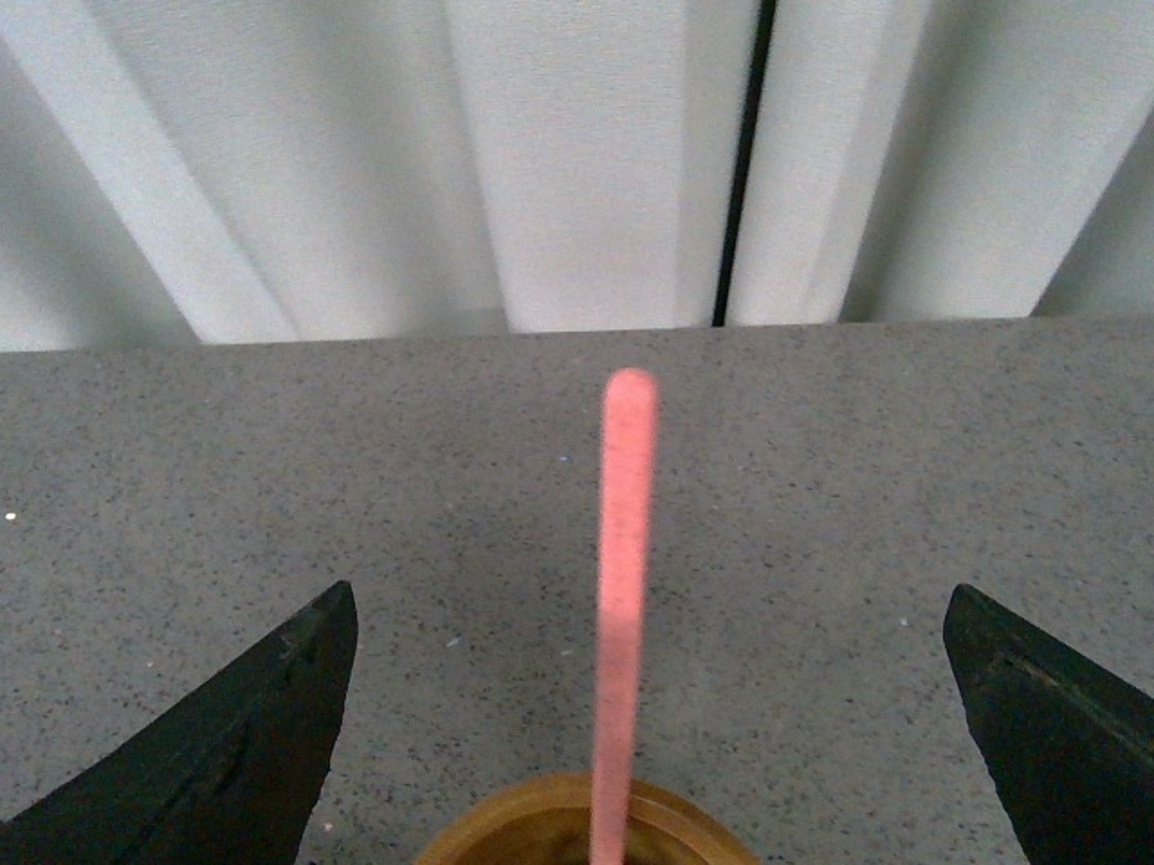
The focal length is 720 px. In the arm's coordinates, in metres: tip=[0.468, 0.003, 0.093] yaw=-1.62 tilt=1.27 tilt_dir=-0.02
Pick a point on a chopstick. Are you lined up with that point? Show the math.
Chopstick: at (622, 613)
Going straight down, the gripper lands at: (636, 653)
Offset right in the image ~ -0.002 m
Offset up in the image ~ 0.004 m
Image right, in the arm's axes = (cos(yaw), sin(yaw)) = (cos(-1.62), sin(-1.62)) = (-0.049, -0.999)
Image up, in the arm's axes = (-sin(yaw), cos(yaw)) = (0.999, -0.049)
Move = offset right * image right + offset up * image up = -0.002 * (-0.049, -0.999) + 0.004 * (0.999, -0.049) = (0.004, 0.002) m
New position = tip + move = (0.468, 0.003) + (0.004, 0.002) = (0.472, 0.005) m
Distance to move = sqrt(0.004**2 + 0.002**2) = 0.004 m
Lined up (within 0.02 m)? 0.004 < 0.02, so yes
